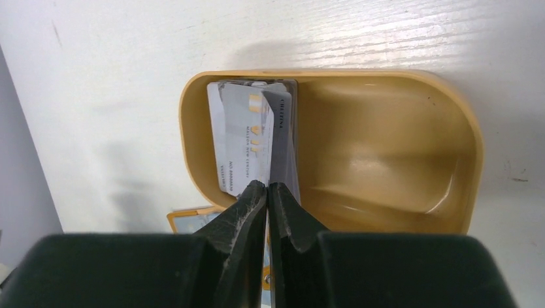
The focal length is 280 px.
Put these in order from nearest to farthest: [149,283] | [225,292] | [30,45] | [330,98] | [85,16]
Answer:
[149,283]
[225,292]
[330,98]
[85,16]
[30,45]

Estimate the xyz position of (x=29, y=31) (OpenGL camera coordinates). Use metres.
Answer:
(-0.379, 0.192, -0.435)

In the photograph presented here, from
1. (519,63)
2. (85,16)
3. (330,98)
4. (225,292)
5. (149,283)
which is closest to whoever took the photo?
(149,283)

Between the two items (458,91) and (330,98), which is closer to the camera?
(458,91)

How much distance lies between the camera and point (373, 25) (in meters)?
0.159

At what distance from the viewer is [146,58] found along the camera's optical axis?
0.942 feet

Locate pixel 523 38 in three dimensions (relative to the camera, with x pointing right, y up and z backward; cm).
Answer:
(11.4, 5.2, -12.6)

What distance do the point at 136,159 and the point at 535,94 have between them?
0.370 meters

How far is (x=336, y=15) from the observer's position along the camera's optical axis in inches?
6.68

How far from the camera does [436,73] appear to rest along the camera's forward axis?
148mm

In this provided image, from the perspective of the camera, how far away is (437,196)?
0.162m

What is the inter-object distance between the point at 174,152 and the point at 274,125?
166 mm

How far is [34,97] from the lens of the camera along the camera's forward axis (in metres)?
0.502

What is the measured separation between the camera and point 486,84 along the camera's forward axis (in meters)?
0.138

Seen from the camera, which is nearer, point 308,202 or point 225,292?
point 225,292

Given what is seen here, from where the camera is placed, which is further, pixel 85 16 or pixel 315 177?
pixel 85 16

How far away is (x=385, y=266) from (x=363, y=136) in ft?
0.512

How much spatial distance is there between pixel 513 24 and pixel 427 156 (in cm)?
7.2

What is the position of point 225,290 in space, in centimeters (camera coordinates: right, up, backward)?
(-0.9, -2.8, -5.7)

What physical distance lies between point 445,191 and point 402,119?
0.047 metres

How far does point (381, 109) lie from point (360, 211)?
70mm

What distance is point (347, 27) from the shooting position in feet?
0.551

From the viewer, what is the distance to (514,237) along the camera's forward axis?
14.9 centimetres
